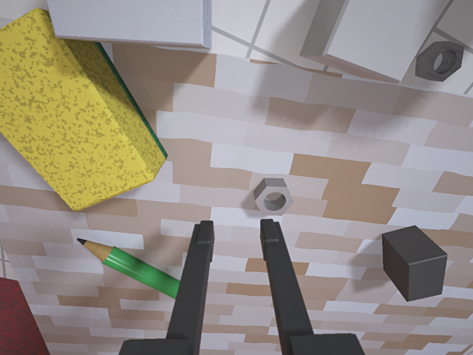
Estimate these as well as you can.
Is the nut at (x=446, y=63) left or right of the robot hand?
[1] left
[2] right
[2]
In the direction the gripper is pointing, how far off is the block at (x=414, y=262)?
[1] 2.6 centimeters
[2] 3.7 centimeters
[1]
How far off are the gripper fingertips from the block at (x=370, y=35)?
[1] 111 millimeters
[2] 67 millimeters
[1]
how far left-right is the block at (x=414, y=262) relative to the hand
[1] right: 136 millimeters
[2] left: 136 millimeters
[1]
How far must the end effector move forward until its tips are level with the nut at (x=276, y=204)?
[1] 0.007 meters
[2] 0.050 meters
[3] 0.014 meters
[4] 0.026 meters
[2]
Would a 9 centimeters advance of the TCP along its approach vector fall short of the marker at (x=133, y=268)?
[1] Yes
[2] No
[2]
